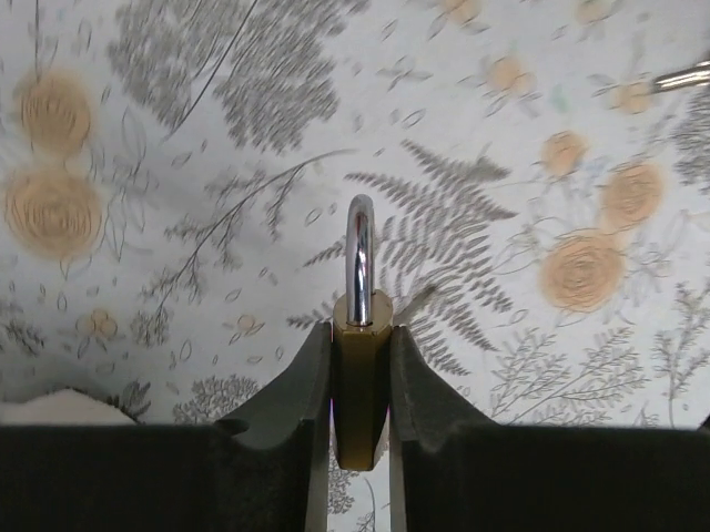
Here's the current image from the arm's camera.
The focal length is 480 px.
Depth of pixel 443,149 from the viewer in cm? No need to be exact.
20
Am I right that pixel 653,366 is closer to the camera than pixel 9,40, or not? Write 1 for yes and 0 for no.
0
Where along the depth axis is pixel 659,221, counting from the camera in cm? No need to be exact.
22
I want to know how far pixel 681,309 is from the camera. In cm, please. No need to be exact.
23
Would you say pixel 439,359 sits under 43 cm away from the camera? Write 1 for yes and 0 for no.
1
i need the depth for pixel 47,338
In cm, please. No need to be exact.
22
